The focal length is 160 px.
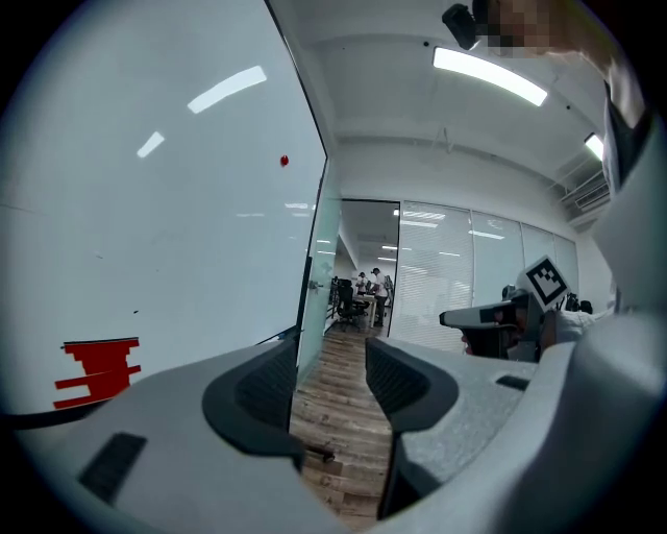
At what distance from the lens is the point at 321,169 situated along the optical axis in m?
0.745

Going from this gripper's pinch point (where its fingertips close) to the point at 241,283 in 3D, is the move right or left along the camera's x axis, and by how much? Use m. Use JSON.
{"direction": "left", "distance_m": 0.215}

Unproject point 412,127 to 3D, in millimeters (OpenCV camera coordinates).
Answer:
(1204, -2049, 1780)

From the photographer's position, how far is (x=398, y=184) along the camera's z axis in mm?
2131

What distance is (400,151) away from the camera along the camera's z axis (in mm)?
2186

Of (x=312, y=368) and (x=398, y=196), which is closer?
(x=312, y=368)

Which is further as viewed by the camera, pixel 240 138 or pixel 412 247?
pixel 412 247

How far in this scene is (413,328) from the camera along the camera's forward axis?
6.084 feet

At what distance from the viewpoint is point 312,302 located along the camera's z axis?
1.417 m

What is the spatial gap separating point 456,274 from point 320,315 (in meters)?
1.880

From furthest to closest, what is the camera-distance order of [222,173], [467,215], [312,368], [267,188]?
1. [467,215]
2. [312,368]
3. [267,188]
4. [222,173]

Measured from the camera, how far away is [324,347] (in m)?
2.314

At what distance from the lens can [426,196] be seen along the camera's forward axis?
2020 mm

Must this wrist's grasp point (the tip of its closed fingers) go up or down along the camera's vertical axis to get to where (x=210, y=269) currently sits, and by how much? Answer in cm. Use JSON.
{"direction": "up", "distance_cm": 4.2}

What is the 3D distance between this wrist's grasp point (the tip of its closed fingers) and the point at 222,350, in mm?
319

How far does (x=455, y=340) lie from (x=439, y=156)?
2.855m

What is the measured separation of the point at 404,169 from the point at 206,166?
270.4 centimetres

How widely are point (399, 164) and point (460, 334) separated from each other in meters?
2.674

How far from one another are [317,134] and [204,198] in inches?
26.05

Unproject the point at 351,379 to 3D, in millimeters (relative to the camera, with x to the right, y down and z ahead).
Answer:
(217, 1291, 1516)

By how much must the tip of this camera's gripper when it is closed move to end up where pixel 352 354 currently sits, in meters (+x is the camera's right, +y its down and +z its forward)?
(0.306, 1.338, 2.095)

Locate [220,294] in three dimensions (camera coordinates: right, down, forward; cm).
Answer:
(-22.2, 6.2, 27.1)

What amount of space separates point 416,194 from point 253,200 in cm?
240.0

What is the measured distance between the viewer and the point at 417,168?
2.093m

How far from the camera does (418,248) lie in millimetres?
1976

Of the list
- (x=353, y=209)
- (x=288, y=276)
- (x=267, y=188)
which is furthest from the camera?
(x=353, y=209)

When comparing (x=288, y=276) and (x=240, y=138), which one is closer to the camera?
(x=240, y=138)
